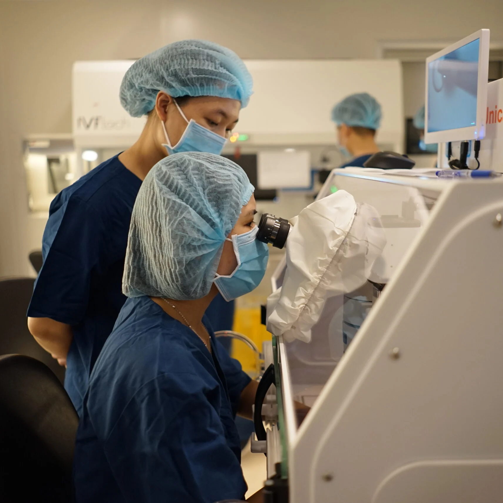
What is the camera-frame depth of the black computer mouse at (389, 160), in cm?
123.0
